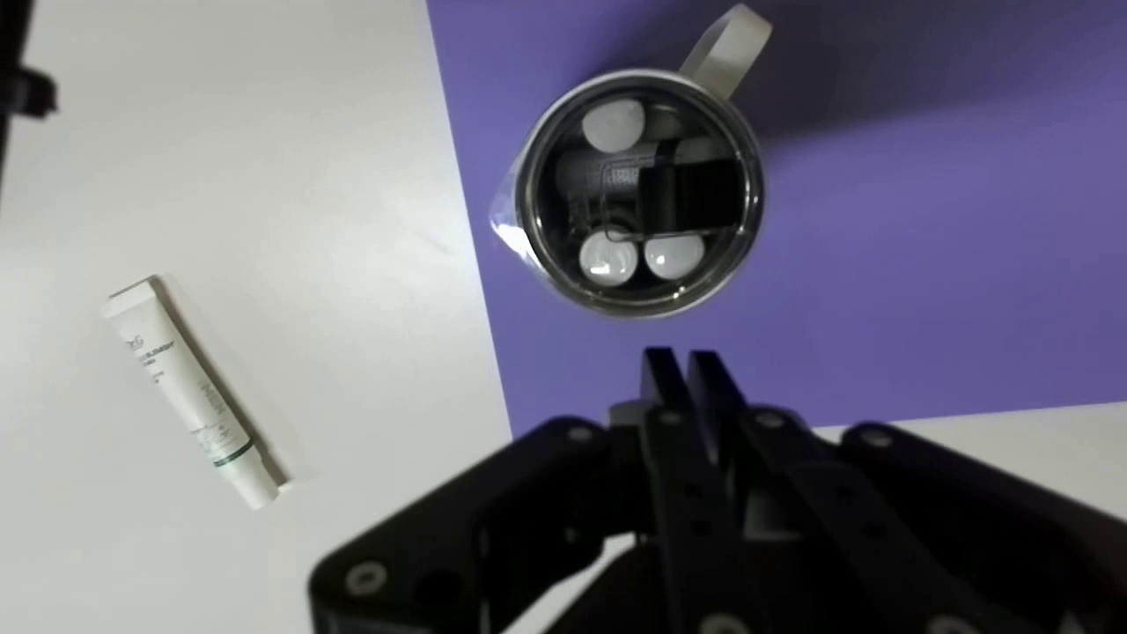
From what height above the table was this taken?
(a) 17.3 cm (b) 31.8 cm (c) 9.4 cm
(b)
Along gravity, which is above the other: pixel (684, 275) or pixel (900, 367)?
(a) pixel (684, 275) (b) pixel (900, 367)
(a)
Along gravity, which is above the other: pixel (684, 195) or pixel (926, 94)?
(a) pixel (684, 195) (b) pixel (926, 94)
(a)
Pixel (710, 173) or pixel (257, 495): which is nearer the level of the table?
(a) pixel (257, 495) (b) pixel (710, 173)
(a)
